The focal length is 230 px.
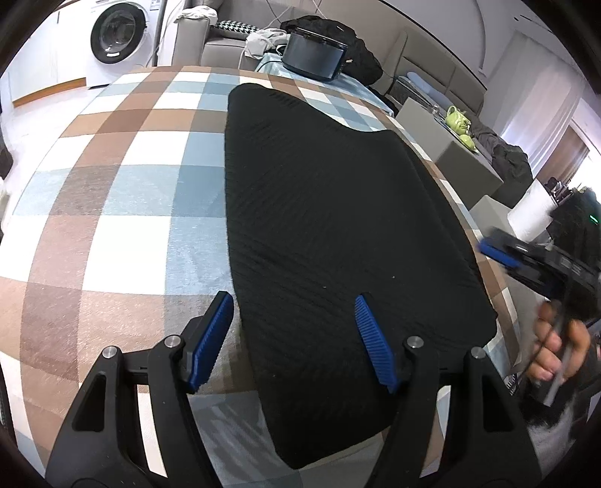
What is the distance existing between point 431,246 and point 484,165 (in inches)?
34.58

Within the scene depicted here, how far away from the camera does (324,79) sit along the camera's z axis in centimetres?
93.3

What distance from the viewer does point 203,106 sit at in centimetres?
30.5

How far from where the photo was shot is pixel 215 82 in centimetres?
37.5

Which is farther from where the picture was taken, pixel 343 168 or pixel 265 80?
pixel 265 80

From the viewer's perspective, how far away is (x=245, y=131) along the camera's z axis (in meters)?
0.198

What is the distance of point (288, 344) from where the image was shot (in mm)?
120

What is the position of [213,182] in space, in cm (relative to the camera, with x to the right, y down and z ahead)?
(-8.1, -5.7, 22.1)

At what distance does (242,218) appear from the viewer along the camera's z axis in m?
0.155

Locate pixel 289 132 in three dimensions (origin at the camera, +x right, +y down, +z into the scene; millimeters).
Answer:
(-3, -107, 216)

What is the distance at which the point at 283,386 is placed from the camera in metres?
0.105

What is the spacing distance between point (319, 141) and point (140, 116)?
0.856 ft

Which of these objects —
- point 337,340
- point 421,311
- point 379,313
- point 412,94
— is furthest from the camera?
point 412,94

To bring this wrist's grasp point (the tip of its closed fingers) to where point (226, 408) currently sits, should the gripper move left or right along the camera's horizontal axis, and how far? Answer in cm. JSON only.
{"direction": "left", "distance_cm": 4.2}

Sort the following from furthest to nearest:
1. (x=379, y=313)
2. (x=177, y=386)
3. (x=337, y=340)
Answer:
(x=337, y=340) → (x=379, y=313) → (x=177, y=386)

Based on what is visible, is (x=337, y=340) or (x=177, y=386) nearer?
(x=177, y=386)

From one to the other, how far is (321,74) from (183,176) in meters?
1.029

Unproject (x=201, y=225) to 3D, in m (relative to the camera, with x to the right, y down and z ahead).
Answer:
(-0.078, -0.012, 0.188)

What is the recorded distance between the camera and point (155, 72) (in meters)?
0.353

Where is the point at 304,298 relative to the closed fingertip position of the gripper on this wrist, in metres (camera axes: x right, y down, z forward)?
(0.007, 0.002, 0.008)

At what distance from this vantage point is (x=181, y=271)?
16.0 cm

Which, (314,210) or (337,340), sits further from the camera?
(314,210)

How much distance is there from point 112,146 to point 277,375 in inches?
11.71

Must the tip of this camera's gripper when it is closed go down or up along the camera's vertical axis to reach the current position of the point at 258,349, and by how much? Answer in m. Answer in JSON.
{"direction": "down", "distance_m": 0.025}

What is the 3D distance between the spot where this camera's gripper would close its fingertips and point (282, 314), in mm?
11

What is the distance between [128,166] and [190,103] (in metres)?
0.177

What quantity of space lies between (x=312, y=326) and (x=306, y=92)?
482 mm
